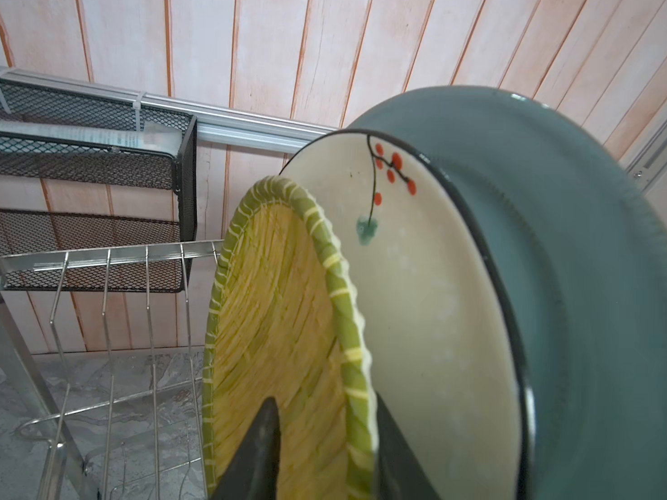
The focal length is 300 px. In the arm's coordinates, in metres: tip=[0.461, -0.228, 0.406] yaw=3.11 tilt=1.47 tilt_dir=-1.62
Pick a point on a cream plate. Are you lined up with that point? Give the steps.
Cream plate: at (448, 382)
Where the gripper would land, going straight down: (318, 413)
Gap right in the image ≈ 0.035 m
Gap up in the image ≈ 0.002 m
Image right, in the arm's axes = (cos(yaw), sin(yaw)) = (cos(3.11), sin(3.11)) = (-1.000, 0.032)
Image up, in the arm's axes = (-sin(yaw), cos(yaw)) = (-0.032, -1.000)
Move = gap right · image right + gap up · image up = 0.035 · (-1.000, 0.032) + 0.002 · (-0.032, -1.000) = (-0.035, -0.001) m
New position = tip + move = (0.461, -0.228) + (-0.035, -0.001) = (0.426, -0.229) m
Distance to move = √((-0.035)² + (-0.001)²) = 0.035 m
Lined up (within 0.02 m)? 0.035 ≥ 0.02, so no
